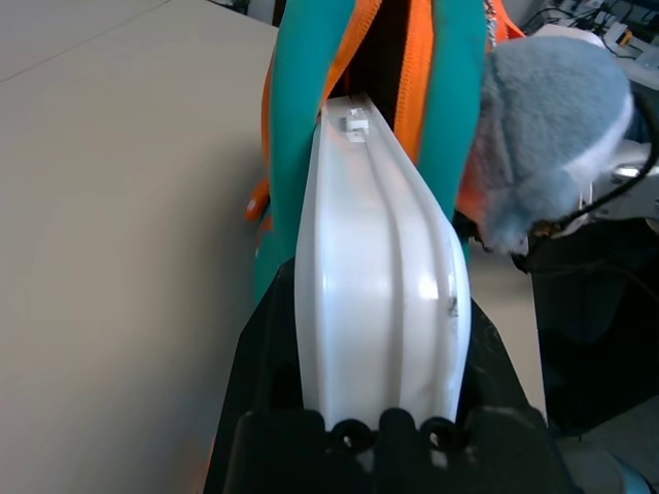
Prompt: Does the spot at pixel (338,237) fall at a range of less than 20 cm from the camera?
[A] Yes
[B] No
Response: [A] Yes

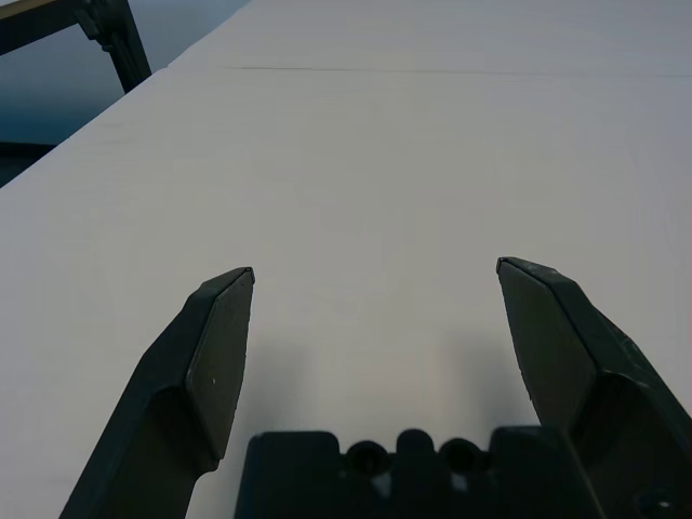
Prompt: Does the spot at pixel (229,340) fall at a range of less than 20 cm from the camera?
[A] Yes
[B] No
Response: [A] Yes

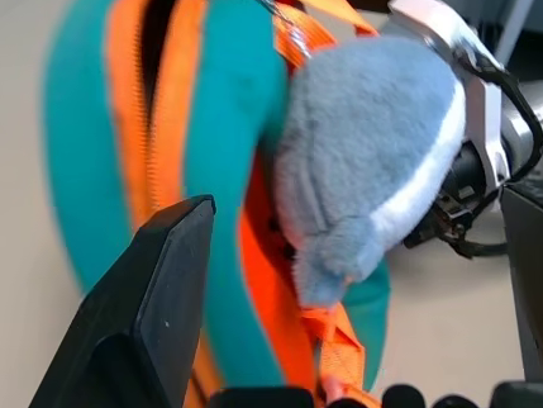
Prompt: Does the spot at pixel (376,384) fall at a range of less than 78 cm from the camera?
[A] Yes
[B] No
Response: [A] Yes

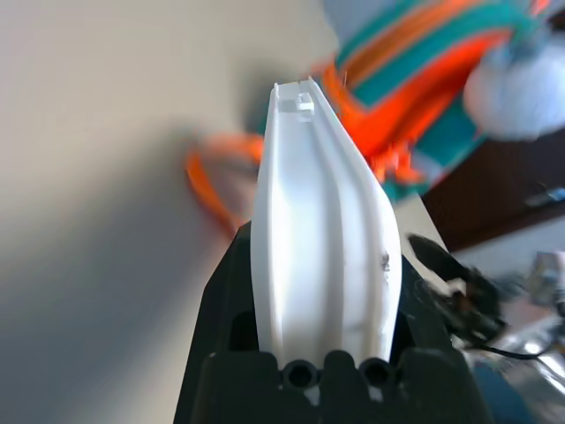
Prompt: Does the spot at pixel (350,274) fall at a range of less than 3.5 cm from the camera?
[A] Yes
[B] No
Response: [B] No

